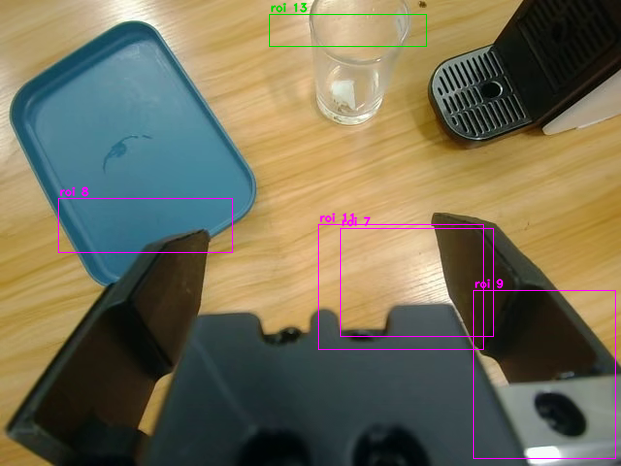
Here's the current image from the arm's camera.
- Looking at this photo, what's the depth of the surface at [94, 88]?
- around 28.3 cm
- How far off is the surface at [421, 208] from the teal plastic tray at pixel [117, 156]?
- around 29.4 cm
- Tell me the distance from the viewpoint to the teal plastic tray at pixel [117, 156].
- around 27.5 cm
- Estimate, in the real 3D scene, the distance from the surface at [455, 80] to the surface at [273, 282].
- around 24.7 cm
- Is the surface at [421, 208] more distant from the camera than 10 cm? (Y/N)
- Y
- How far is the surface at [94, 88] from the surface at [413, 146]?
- around 32.2 cm
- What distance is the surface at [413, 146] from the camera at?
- around 27.8 cm
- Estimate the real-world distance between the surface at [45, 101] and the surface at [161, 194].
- around 16.2 cm
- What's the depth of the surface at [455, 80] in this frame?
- around 26.1 cm
